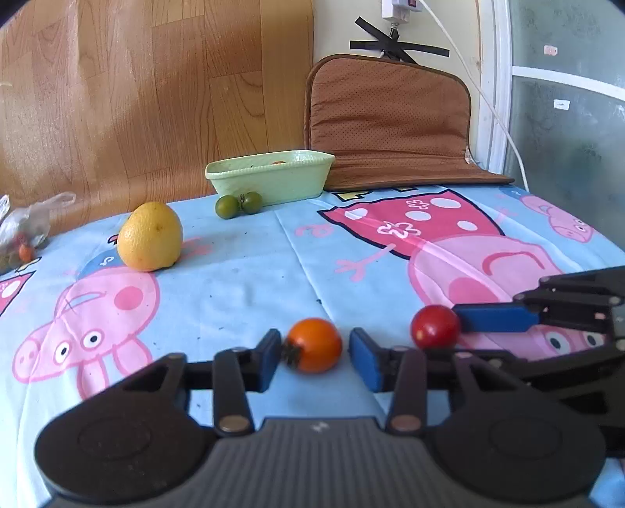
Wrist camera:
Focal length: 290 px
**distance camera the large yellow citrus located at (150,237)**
about 20.7 centimetres

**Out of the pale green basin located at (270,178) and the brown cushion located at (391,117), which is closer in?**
the pale green basin

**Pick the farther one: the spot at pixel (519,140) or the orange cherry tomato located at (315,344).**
the spot at pixel (519,140)

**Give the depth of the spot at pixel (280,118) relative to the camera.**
about 45.7 centimetres

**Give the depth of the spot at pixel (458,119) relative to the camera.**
about 52.6 centimetres

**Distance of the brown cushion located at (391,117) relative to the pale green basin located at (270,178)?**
about 29.8 centimetres

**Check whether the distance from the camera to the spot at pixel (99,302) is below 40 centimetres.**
yes

